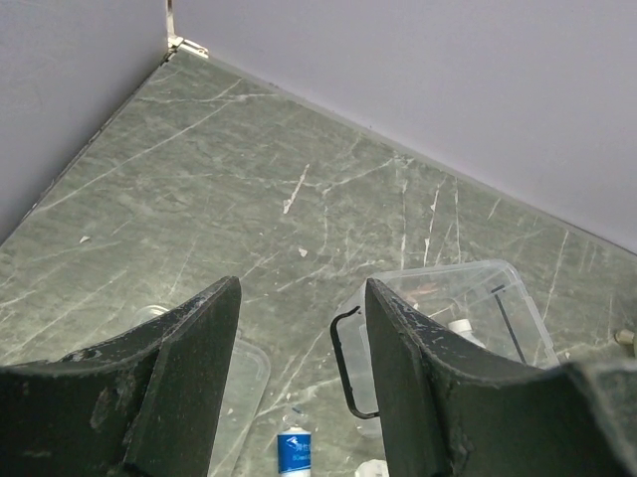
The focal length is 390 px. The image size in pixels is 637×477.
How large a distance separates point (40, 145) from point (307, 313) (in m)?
0.387

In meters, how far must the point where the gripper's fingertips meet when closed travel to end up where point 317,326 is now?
0.363

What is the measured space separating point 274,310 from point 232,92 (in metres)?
0.378

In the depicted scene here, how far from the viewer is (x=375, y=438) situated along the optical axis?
0.457 meters

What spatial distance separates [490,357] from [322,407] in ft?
1.367

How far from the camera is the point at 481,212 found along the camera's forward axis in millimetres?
685

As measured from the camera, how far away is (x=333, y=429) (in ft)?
1.473

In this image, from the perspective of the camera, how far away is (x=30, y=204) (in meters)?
0.476

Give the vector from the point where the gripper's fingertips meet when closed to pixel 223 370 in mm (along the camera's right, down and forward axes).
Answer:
(-32, 24, -20)

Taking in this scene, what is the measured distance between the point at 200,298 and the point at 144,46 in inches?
24.70

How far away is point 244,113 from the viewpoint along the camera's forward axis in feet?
2.076

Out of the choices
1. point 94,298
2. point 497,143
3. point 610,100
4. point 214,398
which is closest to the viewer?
point 214,398

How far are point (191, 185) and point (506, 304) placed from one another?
0.448 m

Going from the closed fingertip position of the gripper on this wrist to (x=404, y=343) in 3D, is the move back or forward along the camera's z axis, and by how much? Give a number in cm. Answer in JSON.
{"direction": "back", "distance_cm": 6.0}

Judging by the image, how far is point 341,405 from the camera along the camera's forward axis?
46.4cm

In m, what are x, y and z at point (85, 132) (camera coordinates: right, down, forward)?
(-0.322, -0.151, 0.536)

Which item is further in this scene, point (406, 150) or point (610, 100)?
point (406, 150)

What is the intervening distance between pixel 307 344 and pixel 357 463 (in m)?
0.145

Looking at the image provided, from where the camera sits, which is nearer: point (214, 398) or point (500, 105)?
point (214, 398)

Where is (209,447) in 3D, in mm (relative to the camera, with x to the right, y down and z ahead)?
(-32, 60, 113)

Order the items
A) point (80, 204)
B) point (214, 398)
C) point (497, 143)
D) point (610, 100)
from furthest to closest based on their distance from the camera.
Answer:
point (497, 143) → point (610, 100) → point (80, 204) → point (214, 398)

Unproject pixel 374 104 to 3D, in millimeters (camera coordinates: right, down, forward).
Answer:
(99, -235, 670)

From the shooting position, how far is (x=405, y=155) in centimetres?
69.6

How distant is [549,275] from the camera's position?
2.170 feet

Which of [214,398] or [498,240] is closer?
[214,398]

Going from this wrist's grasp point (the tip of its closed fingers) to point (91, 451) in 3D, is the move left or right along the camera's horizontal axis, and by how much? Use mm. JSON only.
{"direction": "left", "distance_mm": 35}

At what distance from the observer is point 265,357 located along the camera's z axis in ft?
1.525
